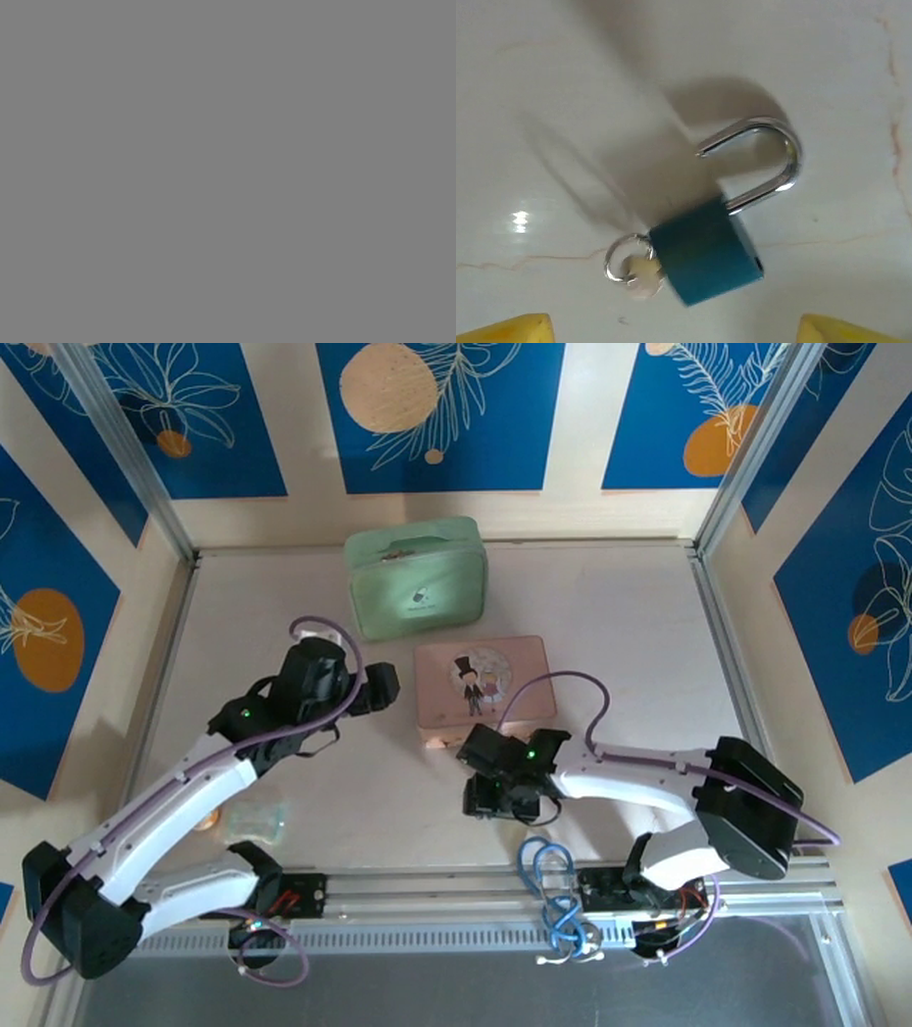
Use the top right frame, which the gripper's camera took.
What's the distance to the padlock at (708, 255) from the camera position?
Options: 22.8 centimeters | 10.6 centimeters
10.6 centimeters
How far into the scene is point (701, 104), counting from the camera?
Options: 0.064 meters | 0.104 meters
0.104 meters
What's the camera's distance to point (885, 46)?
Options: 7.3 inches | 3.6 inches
3.6 inches
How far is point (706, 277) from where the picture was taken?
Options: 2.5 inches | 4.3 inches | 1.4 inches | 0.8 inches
4.3 inches
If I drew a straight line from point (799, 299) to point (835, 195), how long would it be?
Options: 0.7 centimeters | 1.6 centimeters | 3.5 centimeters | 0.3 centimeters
3.5 centimeters
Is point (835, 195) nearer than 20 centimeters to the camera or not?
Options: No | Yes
Yes
